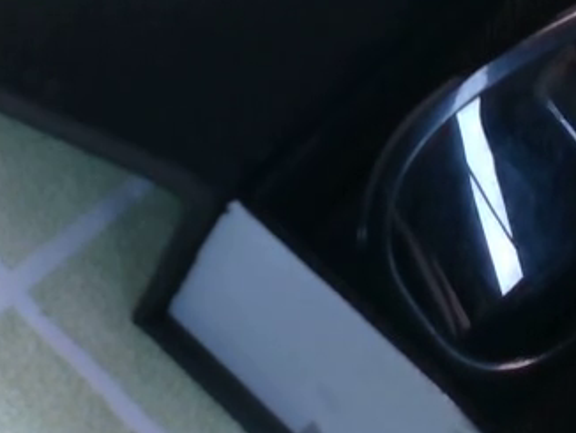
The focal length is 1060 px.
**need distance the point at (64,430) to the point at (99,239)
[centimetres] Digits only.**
2.8

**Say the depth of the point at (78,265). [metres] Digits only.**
0.149

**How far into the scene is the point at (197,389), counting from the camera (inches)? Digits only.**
5.8

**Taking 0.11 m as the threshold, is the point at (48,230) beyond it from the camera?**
yes

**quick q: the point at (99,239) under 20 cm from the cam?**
yes

